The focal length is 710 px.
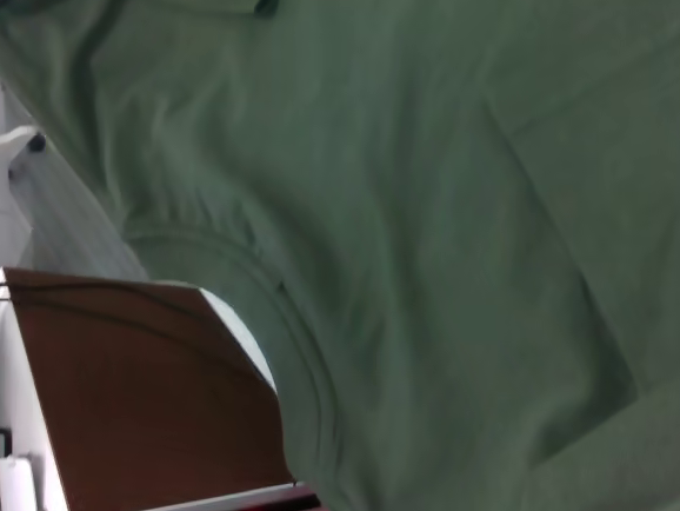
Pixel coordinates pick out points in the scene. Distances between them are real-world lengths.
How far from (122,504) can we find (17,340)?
0.253 m

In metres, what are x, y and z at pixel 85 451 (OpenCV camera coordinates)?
(-0.278, 0.214, 0.793)

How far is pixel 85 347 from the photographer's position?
912mm

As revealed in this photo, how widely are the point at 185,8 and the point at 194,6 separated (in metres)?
0.011

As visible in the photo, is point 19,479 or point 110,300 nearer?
point 19,479

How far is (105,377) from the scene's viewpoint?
0.889 meters

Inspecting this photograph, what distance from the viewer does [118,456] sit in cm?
80.4

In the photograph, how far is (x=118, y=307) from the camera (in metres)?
0.996

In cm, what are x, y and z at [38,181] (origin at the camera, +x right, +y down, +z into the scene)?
(-87.2, -21.3, 209.5)

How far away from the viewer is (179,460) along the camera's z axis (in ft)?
2.718

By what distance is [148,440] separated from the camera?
838 millimetres

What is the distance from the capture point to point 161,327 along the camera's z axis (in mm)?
1009

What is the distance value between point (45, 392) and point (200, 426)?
182 mm

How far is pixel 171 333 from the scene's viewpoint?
1.011 m

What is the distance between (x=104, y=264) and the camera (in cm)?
183.0

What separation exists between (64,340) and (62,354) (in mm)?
24

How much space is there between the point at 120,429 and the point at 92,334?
155mm

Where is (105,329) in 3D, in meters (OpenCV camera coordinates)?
(-0.311, 0.097, 0.956)

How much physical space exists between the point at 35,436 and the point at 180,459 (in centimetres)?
16.2
